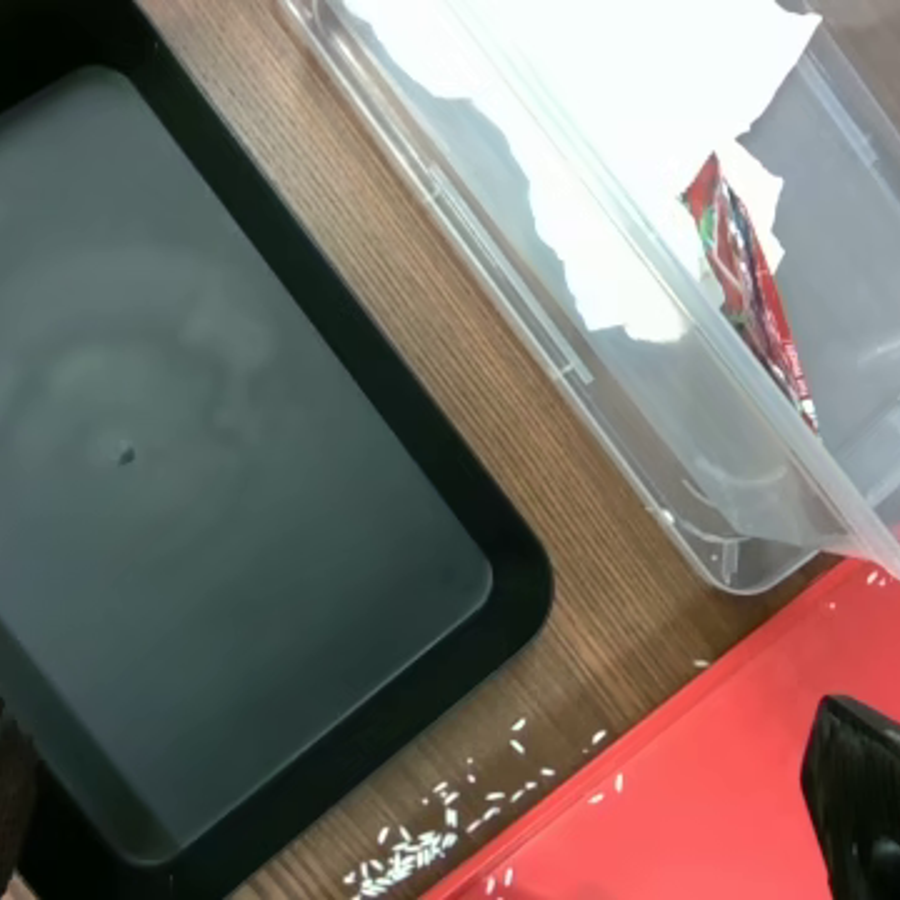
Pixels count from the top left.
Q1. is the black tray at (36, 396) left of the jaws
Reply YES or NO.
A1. YES

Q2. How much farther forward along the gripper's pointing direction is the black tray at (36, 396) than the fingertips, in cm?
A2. 19.4 cm forward.

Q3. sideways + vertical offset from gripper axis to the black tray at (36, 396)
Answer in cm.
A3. 13.5 cm left, 3.6 cm down.

